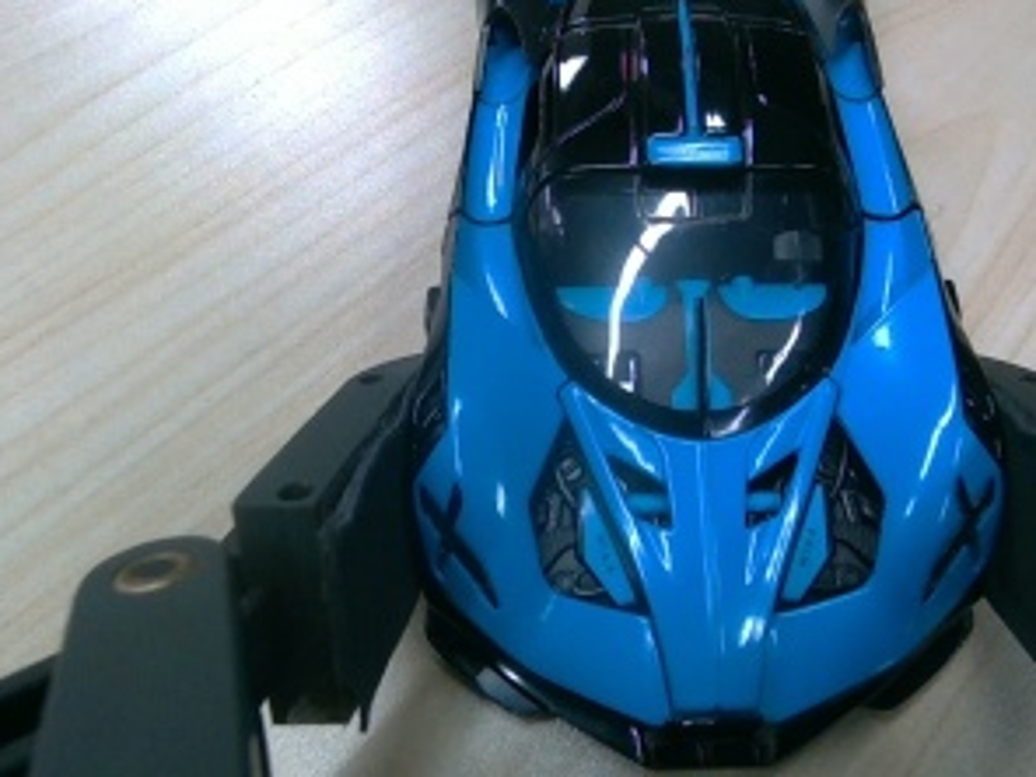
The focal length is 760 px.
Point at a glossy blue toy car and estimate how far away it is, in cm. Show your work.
Pixel: (705, 418)
Edge pixels: (428, 351), (971, 351)
Span in the image = 971 - 428 = 543 px
Real span ≈ 5.9 cm
Depth = focal length · real span / span in the image = 760 · 5.9 / 543 = 8.3 cm
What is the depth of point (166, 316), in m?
0.123
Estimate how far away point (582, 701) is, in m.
0.072
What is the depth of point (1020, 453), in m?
0.076
